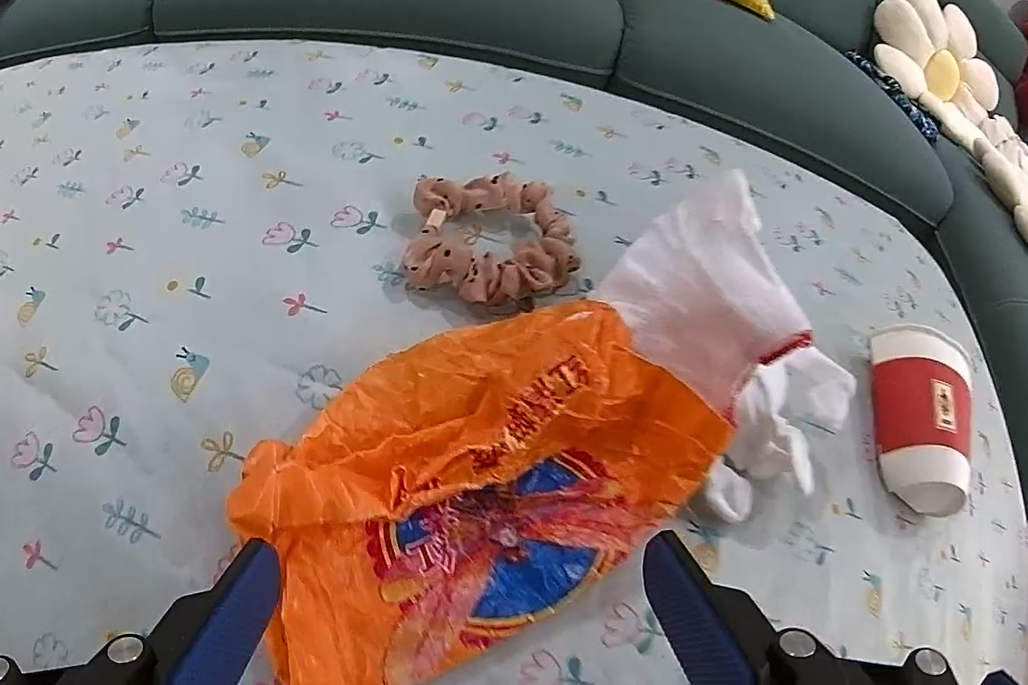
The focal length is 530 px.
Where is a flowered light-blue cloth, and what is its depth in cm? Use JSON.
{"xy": [74, 352], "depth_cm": 16.8}
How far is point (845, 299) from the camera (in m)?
0.248
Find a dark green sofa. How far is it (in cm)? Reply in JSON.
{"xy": [372, 3], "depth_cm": 55.2}
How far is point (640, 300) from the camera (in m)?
0.165
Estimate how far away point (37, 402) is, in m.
0.156
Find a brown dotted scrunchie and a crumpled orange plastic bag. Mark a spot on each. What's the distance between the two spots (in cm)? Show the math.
Brown dotted scrunchie: pixel (491, 242), depth ≈ 22.1 cm
Crumpled orange plastic bag: pixel (457, 505), depth ≈ 15.5 cm
Difference in the image plane ≈ 10.0 cm
Depth difference = 22.1 − 15.5 = 6.6 cm
Total distance = √(difference in the image plane² + depth difference²) = √(10.0² + 6.6²) = 12.0 cm
